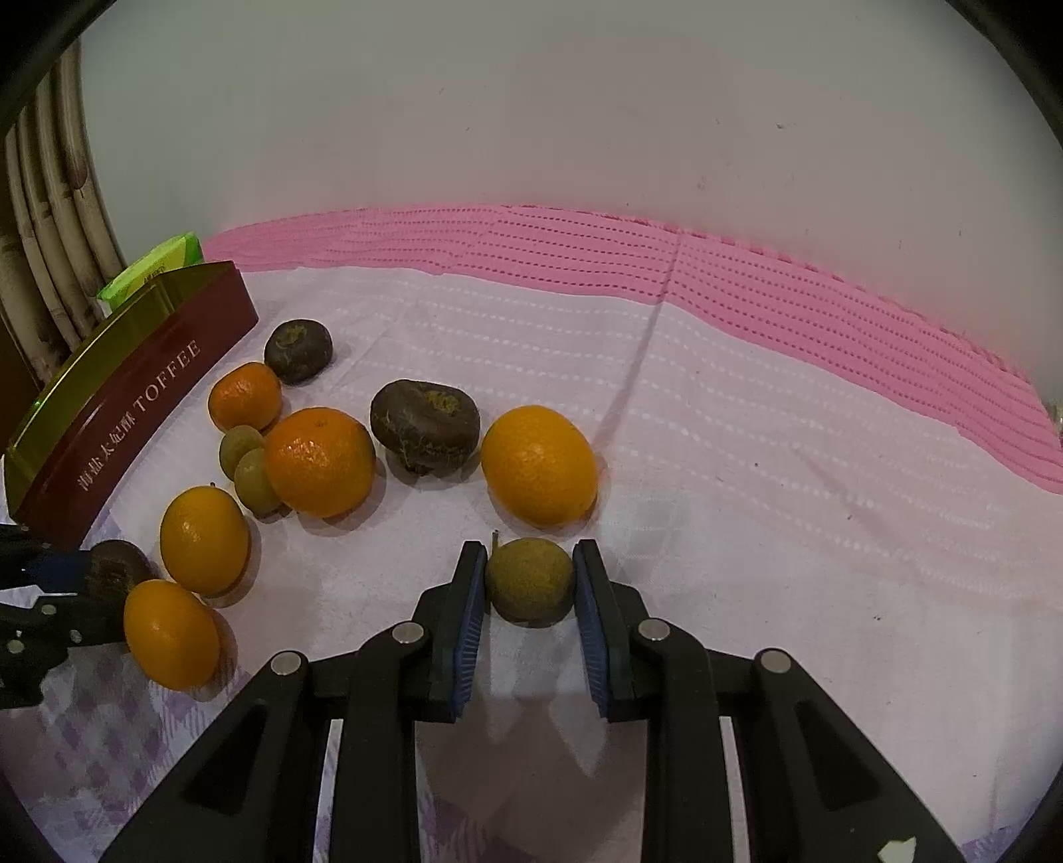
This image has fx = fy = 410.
**Question:** Is the orange at column 537, row 463 positioned on the right or on the left of the dark brown round fruit at column 300, row 346, as seen in the image?
**Answer:** right

**Question:** With an aperture of 20 mm, is the gripper too narrow for the orange at column 537, row 463?
**Answer:** yes

**Question:** With respect to the camera, is the dark brown round fruit at column 300, row 346 moved farther or closer when it's brought to the orange at column 537, row 463?
**Answer:** closer

